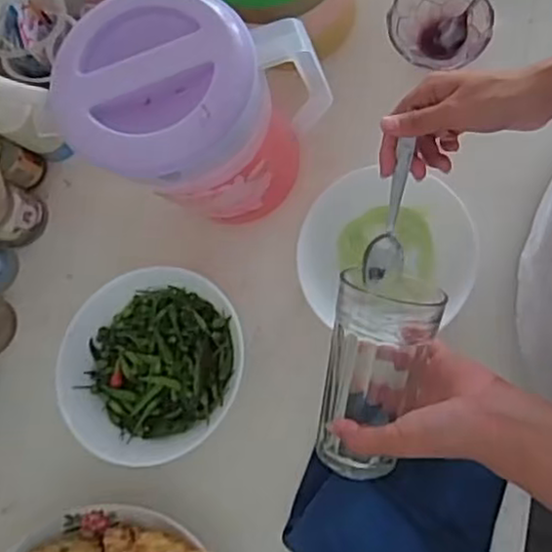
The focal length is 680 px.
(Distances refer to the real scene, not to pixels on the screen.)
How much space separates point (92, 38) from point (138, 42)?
3.0cm

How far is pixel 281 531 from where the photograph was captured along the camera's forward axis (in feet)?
1.972

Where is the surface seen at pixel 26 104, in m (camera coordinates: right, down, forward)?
(-0.196, -0.141, 0.575)

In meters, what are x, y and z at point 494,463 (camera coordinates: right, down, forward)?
(0.133, 0.110, 0.425)

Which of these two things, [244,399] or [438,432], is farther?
[244,399]

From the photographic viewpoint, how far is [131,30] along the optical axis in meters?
0.435

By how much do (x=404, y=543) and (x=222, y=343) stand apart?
0.685 ft

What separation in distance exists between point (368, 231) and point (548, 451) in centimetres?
26.0

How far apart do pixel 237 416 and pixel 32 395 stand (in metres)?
0.187

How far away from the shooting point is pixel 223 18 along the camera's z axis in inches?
17.25

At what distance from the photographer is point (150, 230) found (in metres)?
0.672

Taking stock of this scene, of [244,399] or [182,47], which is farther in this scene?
[244,399]

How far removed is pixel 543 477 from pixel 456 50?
381 mm

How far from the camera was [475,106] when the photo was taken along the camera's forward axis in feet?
1.399

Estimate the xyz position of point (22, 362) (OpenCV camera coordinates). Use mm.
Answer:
(-214, 66, 680)

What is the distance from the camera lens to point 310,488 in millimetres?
593

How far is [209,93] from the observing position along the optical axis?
1.373 feet

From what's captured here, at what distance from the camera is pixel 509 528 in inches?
22.59

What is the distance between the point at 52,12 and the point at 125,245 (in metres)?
0.218

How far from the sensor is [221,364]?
597 mm
